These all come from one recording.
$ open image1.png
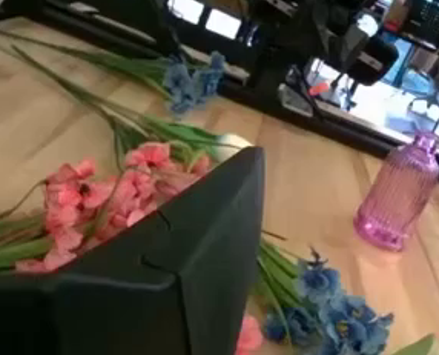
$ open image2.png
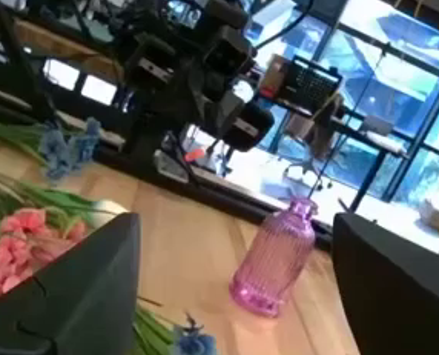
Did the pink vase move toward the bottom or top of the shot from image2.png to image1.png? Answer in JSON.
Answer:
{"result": "top"}
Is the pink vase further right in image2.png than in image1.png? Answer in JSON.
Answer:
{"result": "no"}
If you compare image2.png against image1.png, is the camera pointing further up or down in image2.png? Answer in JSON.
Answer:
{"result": "up"}
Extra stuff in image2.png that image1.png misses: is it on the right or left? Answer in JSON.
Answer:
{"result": "right"}
